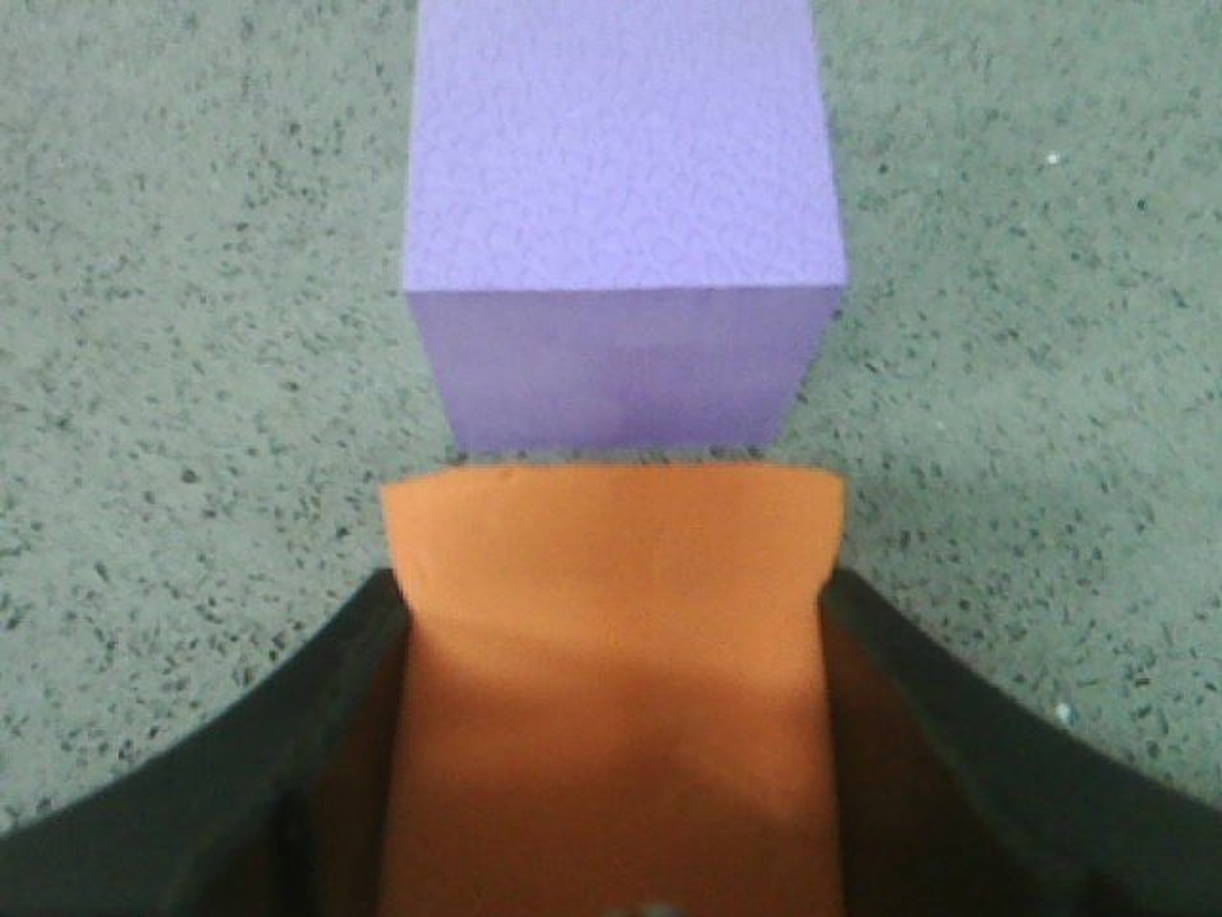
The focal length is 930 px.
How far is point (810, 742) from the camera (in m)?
0.104
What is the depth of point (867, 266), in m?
0.196
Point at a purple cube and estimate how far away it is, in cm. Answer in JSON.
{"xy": [625, 268], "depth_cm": 12.5}
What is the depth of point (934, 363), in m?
0.187
